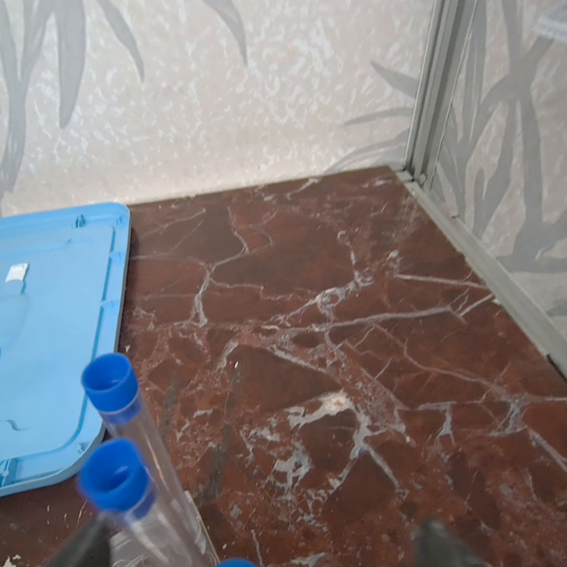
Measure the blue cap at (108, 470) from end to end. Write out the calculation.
Actual size ≈ 1.7 cm
Edge pixels: (96, 448), (130, 511)
Size in the image = √((130 − 96)² + (511 − 448)²) = 72 px
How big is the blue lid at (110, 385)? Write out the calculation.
Actual size ≈ 1.8 cm
Edge pixels: (100, 356), (120, 410)
Size in the image = √((120 − 100)² + (410 − 356)²) = 58 px
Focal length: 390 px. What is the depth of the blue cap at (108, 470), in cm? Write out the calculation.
Depth = focal length × actual size / size in the image = 390 × 1.7 / 72 = 9.2 cm
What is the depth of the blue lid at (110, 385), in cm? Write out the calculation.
Depth = focal length × actual size / size in the image = 390 × 1.8 / 58 = 12.1 cm
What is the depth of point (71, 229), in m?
0.475
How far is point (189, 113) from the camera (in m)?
0.498
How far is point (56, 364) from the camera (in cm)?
33.6
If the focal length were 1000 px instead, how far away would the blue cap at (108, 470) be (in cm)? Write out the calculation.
Depth = focal length × actual size / size in the image = 1000 × 1.7 / 72 = 23.6 cm
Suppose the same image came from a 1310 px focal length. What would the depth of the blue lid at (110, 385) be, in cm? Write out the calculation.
Depth = focal length × actual size / size in the image = 1310 × 1.8 / 58 = 40.7 cm
